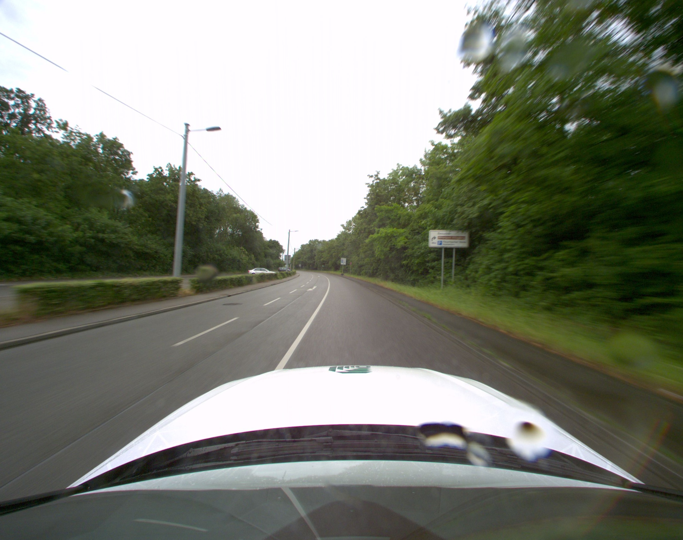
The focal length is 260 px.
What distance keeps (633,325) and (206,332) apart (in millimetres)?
9886

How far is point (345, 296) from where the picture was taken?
14767 millimetres

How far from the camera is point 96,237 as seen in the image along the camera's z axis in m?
25.5

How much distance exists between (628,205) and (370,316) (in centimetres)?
683

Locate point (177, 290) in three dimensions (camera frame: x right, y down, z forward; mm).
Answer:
(-8365, 1065, 12705)

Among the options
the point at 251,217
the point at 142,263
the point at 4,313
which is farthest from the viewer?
the point at 251,217

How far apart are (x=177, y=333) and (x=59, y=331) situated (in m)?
2.56

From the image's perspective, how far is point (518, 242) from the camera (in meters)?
8.75

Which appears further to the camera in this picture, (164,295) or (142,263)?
(142,263)

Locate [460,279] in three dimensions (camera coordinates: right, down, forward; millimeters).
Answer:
(6990, 686, 15605)

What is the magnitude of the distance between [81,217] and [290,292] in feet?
79.5

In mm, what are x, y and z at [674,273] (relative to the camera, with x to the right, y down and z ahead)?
(5614, 86, 4373)

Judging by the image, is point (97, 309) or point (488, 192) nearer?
point (488, 192)

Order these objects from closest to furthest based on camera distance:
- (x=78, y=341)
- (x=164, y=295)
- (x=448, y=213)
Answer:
(x=78, y=341)
(x=164, y=295)
(x=448, y=213)

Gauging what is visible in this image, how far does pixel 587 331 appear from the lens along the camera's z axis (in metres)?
5.95

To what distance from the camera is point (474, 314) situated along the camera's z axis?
290 inches

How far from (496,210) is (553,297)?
4.23 metres

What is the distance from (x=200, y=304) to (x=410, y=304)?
30.4 feet

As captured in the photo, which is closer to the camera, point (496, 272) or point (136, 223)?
point (496, 272)

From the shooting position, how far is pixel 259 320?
309 inches

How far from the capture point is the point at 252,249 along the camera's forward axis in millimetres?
78035

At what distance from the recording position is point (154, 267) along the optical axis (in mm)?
35829

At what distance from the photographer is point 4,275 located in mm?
19417
